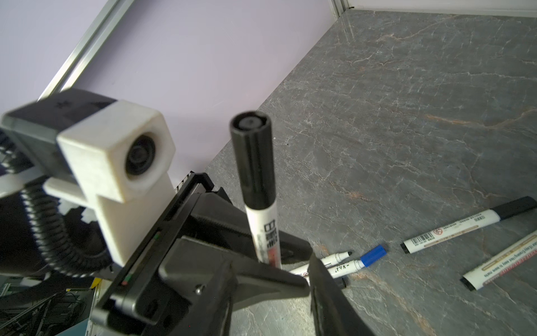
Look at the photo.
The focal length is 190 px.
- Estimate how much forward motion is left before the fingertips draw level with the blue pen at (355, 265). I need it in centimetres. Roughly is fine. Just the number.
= 11
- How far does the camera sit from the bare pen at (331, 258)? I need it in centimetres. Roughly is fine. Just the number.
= 29
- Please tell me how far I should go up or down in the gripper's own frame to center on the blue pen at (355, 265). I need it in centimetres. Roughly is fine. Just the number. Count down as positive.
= 16
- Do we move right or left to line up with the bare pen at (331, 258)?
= right
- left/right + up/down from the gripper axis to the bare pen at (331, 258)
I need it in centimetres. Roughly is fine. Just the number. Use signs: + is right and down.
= [9, 17]
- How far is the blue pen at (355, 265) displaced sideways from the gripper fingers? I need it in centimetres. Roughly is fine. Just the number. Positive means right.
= 12
